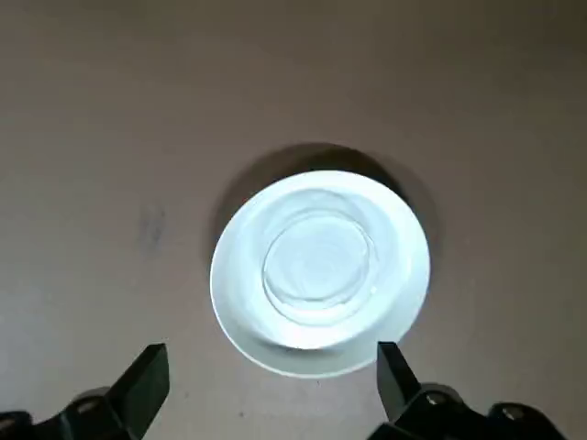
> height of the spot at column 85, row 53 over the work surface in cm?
Its height is 0.0 centimetres.
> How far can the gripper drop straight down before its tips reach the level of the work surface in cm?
The drop is 15.0 centimetres.
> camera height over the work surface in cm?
It's 28.6 centimetres up.
